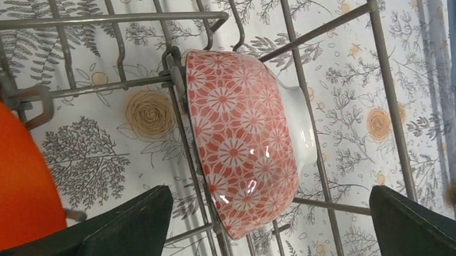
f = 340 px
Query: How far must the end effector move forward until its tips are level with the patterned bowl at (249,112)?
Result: Around 0.035 m forward.
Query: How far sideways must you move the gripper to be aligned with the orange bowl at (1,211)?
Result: For the orange bowl at (1,211): 0.099 m left.
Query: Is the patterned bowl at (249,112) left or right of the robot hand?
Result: From what I can see, left.
